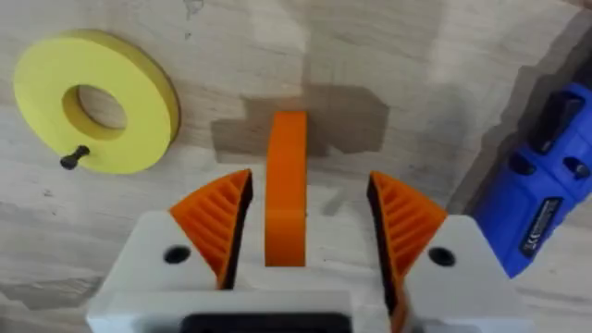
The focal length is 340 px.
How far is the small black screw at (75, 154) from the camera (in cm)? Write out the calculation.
Actual size ≈ 1.7 cm
Opposite edges: (63, 167), (84, 146)
Size in the image = √((84 − 63)² + (167 − 146)²) = 30 px
Depth = focal length × actual size / size in the image = 340 × 1.7 / 30 = 19.3 cm
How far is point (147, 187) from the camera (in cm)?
25.2
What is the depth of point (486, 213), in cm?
22.4
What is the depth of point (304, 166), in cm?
17.3
